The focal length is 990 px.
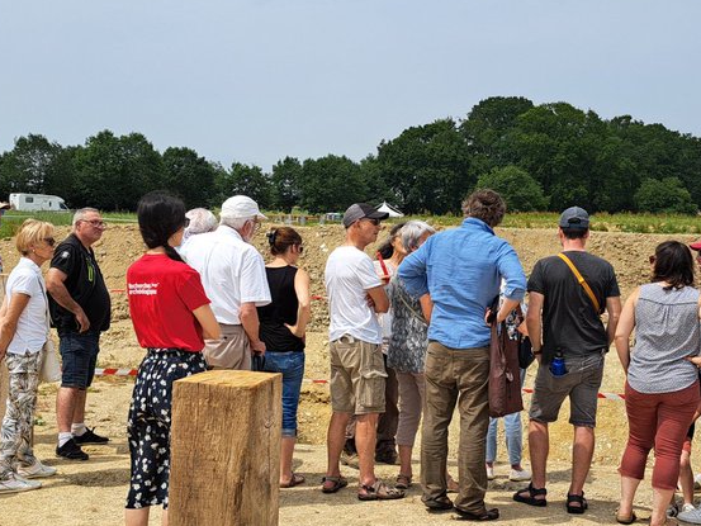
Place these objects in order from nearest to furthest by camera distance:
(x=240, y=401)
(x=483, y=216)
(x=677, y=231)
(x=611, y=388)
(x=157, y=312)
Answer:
(x=240, y=401) < (x=157, y=312) < (x=483, y=216) < (x=611, y=388) < (x=677, y=231)

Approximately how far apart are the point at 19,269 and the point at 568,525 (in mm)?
4077

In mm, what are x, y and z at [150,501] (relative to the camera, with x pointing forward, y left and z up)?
(4933, 964, -1163)

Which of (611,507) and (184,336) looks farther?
(611,507)

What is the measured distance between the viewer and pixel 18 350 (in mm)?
6985

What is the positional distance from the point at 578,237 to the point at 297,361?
6.92 feet

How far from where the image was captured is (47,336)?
285 inches

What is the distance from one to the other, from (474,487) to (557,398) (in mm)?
842

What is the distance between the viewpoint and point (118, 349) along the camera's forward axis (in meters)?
16.1

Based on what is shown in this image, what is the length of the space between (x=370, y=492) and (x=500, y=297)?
172 cm

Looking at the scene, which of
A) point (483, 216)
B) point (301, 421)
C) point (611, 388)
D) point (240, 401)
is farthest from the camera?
point (611, 388)

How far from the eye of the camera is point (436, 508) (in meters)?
6.58

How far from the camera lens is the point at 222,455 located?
8.23ft

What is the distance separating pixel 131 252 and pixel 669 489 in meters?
22.0

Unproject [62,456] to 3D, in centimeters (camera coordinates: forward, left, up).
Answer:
(793, 221, -151)

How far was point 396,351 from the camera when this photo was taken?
7120 mm

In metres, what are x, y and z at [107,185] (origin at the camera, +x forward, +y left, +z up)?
(82.27, 19.27, 6.13)

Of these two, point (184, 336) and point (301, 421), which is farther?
point (301, 421)

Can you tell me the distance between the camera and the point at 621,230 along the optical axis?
33228mm

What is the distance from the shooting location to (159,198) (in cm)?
499

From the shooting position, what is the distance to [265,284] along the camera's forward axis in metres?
6.05

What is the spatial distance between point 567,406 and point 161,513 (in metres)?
8.94

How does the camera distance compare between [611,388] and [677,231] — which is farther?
[677,231]
